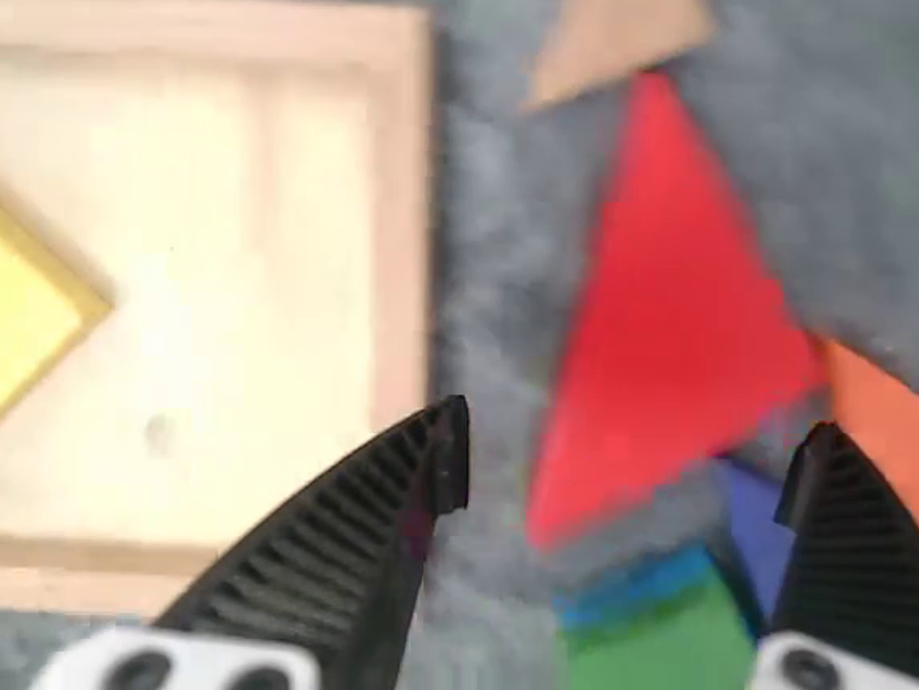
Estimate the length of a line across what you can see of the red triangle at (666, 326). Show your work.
Actual size ≈ 4.7 cm
Edge pixels: (583, 305), (821, 365)
Size in the image = √((821 - 583)² + (365 - 305)²) = 245 px
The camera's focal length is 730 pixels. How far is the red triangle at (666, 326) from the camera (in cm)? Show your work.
Distance from the camera = focal length · actual size / size in the image = 730 · 4.7 / 245 = 14.0 cm
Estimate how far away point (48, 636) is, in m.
0.169
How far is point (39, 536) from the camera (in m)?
0.158
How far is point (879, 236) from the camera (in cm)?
14.1
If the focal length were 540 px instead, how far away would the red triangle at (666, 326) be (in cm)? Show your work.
Distance from the camera = focal length · actual size / size in the image = 540 · 4.7 / 245 = 10.4 cm
